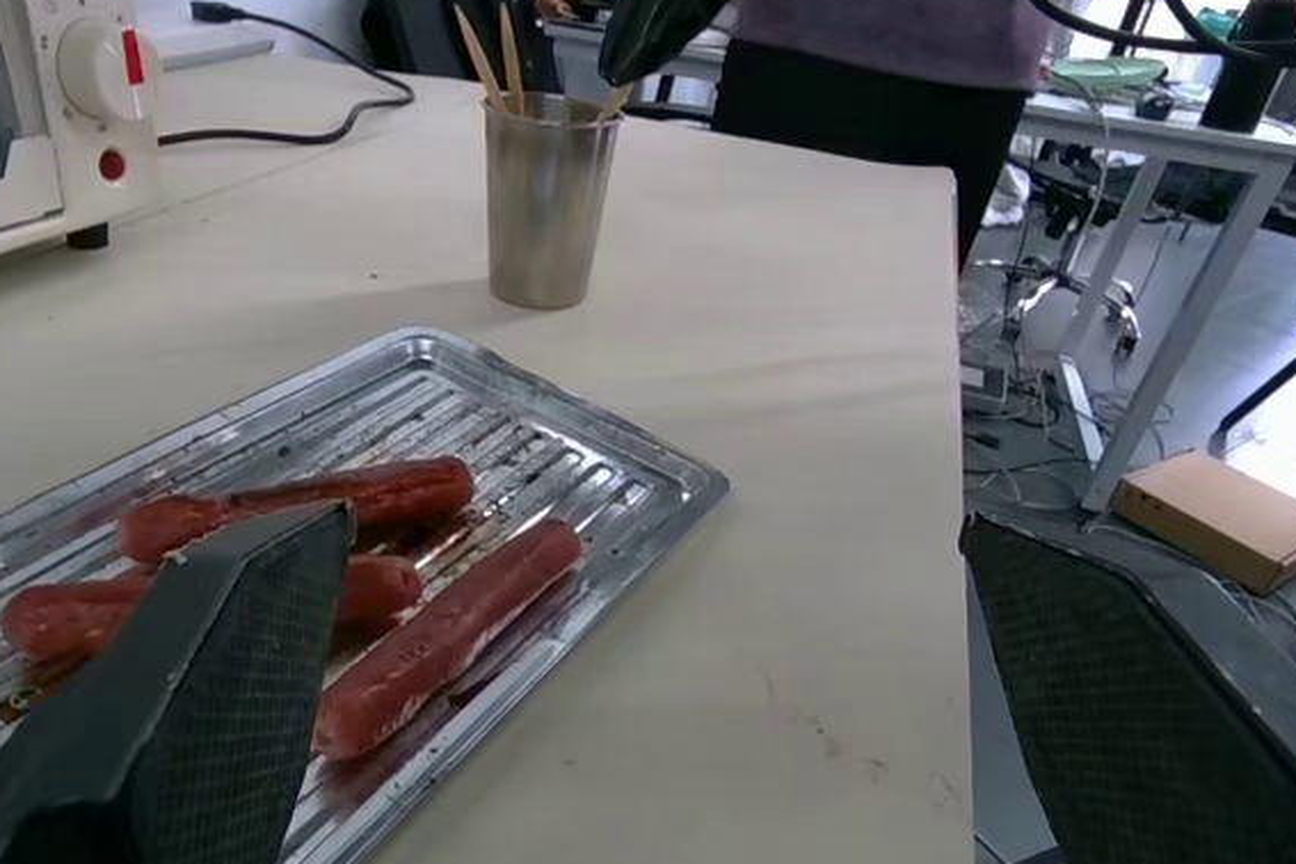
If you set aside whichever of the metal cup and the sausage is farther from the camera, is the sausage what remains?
yes
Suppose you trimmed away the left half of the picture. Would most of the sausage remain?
no
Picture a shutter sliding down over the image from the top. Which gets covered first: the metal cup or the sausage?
the metal cup
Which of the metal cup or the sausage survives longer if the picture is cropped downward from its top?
the sausage
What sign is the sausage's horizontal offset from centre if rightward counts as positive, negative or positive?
negative
